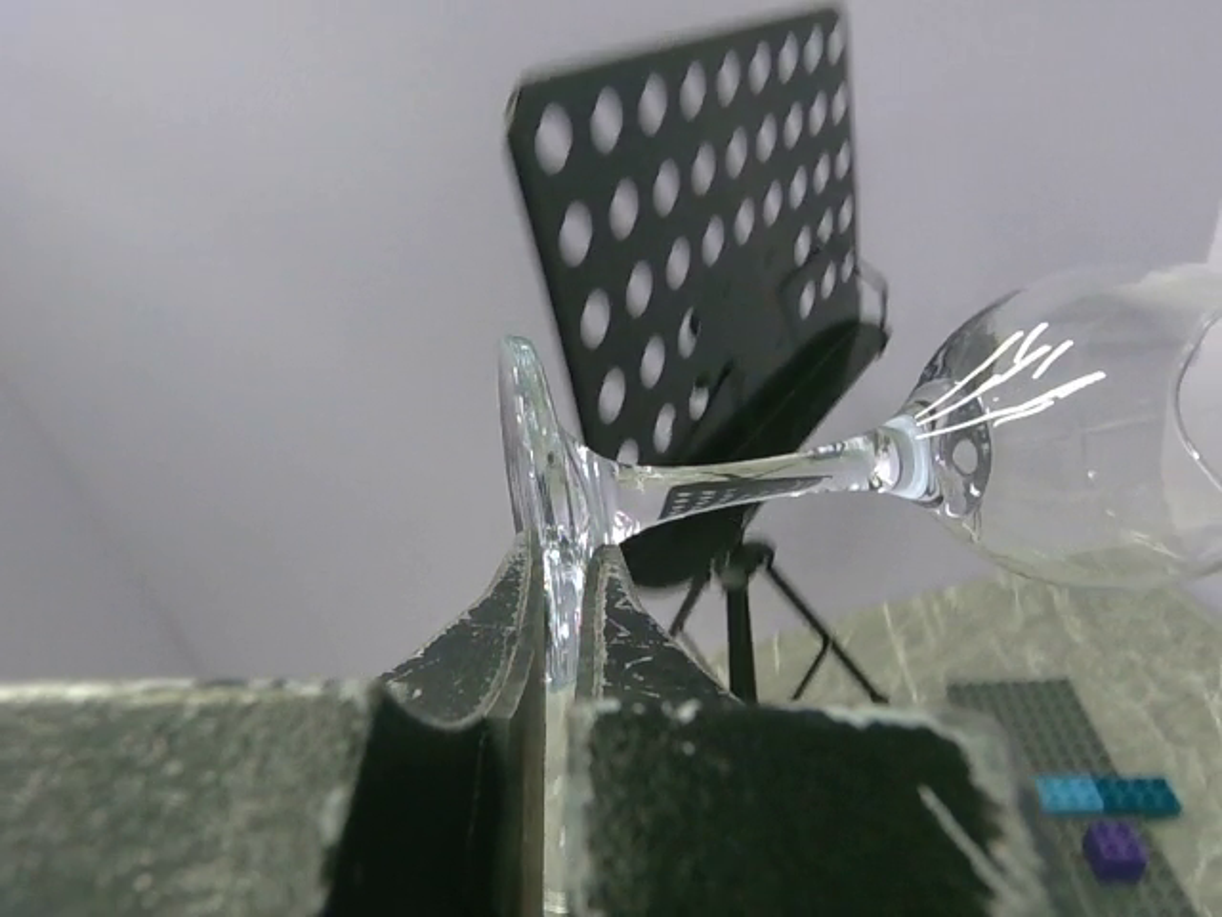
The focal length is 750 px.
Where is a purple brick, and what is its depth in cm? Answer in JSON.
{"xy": [1114, 849], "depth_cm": 61.8}
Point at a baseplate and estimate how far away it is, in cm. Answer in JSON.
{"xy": [1041, 715], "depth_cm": 78.1}
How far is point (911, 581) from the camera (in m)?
0.973
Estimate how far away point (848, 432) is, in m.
0.851
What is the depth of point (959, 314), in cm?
79.8
